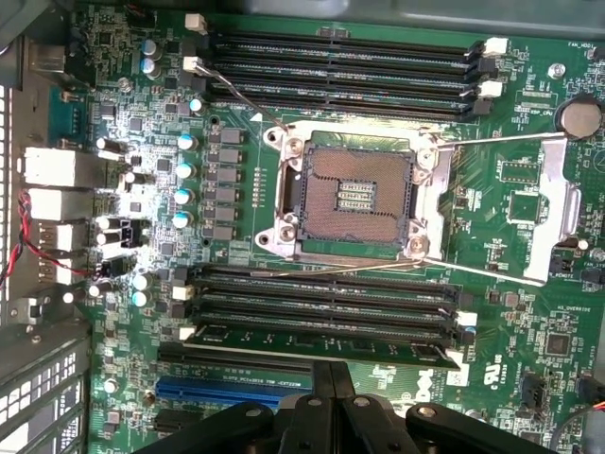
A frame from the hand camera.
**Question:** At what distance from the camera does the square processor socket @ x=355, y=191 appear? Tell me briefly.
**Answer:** Looks like 20.4 centimeters.

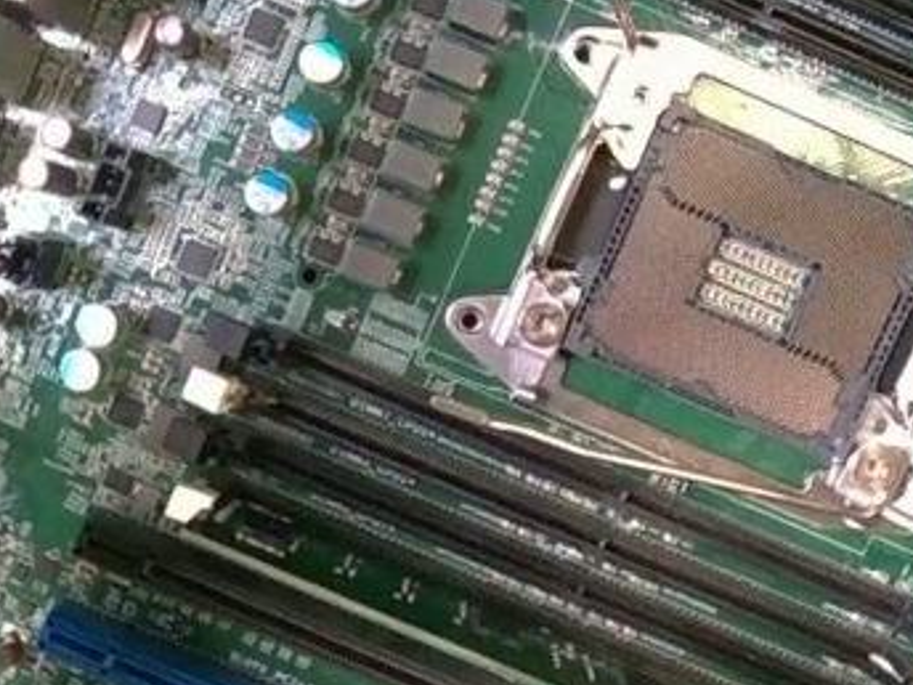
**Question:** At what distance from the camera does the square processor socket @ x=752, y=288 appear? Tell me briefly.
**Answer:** Looks like 20.4 centimeters.

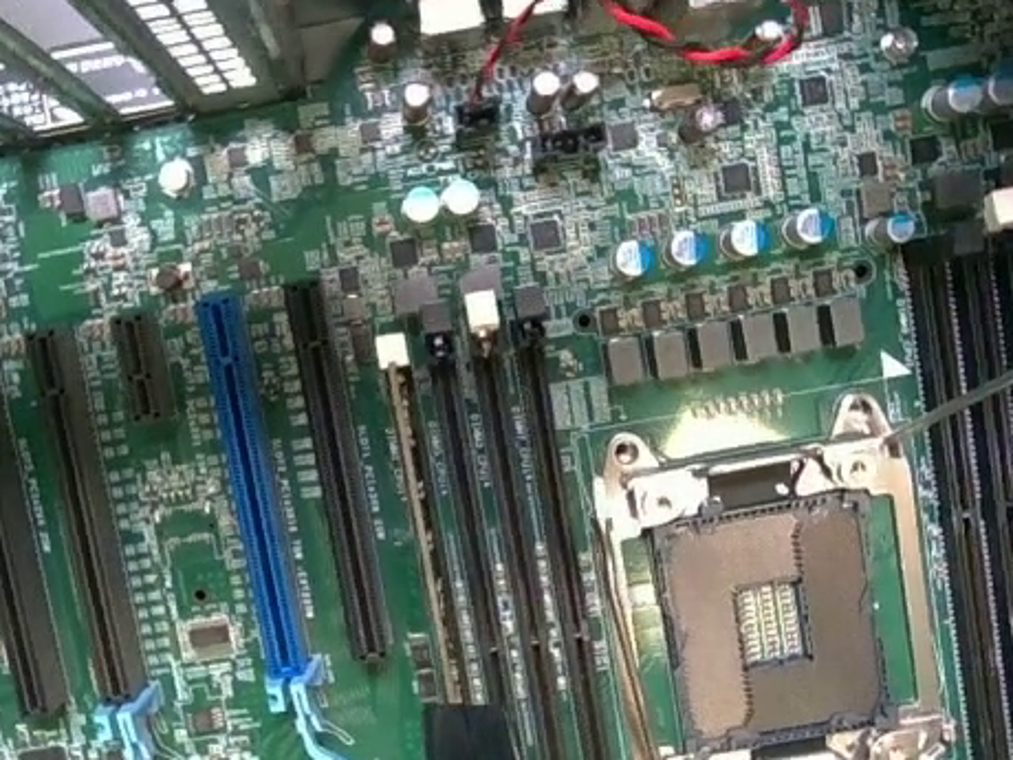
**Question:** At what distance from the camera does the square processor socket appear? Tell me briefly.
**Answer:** Looks like 21.0 centimeters.

